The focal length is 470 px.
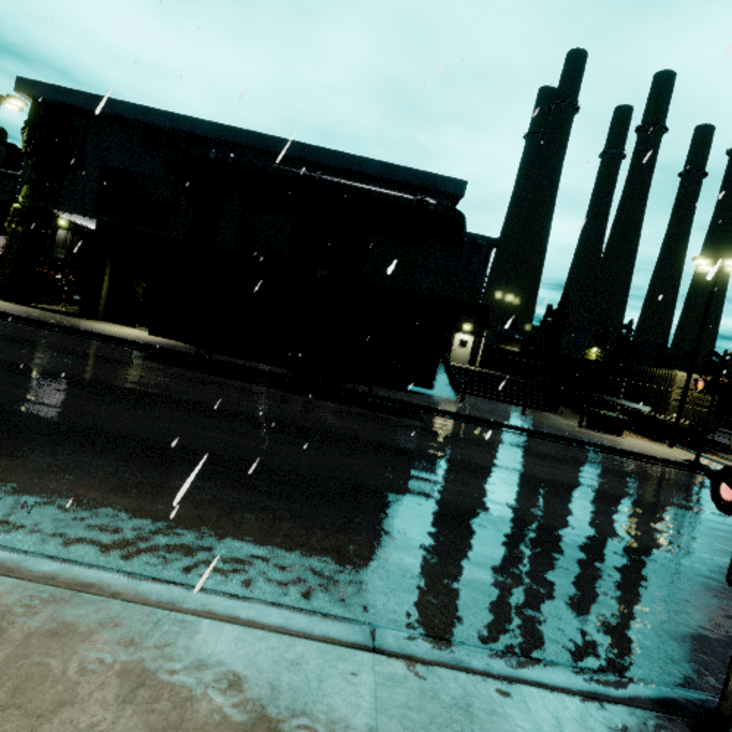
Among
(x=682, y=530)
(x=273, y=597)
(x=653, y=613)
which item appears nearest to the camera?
(x=273, y=597)

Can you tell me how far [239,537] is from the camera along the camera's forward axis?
5.91 metres

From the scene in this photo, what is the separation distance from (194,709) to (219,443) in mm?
6628

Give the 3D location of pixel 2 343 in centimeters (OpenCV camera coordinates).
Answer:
(-1110, -66, 1416)

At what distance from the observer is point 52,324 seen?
1906 cm

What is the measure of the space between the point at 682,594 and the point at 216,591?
694 cm

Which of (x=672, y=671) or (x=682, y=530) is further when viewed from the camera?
(x=682, y=530)

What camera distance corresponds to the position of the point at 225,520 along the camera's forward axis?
6.28m

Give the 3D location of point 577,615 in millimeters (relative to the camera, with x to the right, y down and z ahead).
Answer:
(2613, 3093, 5935)

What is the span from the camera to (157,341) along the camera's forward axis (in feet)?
69.2

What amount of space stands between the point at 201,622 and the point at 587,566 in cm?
613

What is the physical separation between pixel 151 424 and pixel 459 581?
22.3ft

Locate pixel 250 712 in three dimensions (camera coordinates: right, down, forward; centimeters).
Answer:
(-77, 228, 314)

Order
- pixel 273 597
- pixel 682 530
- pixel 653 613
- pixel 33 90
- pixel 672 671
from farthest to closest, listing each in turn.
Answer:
pixel 33 90, pixel 682 530, pixel 653 613, pixel 672 671, pixel 273 597

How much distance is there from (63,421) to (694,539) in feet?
42.9

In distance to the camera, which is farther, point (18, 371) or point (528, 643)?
point (18, 371)

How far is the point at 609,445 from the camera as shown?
2054 centimetres

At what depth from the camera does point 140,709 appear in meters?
2.98

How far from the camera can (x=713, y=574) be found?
8470 mm

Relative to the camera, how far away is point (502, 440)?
17137mm

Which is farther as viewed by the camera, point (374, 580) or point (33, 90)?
point (33, 90)

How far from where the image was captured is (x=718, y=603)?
727 centimetres

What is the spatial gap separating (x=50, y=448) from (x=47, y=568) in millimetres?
3941
